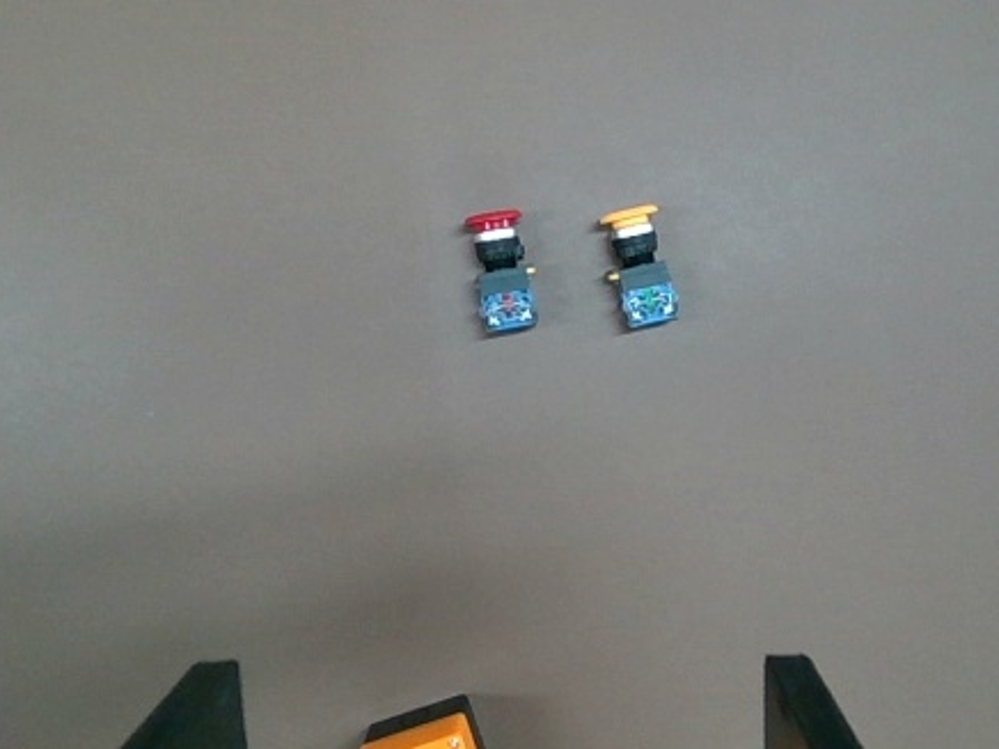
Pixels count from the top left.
<question>how far ahead along the gripper direction is the yellow-capped button at (635, 266)</question>
<answer>422mm</answer>
<question>Say how far the tool tip is from the red-capped button at (498, 266).</question>
<answer>437mm</answer>
<question>How much should the hand move in the plane perpendicular to the gripper's axis to point right at the yellow-capped button at (635, 266)?</question>
<answer>62mm right, 66mm up</answer>
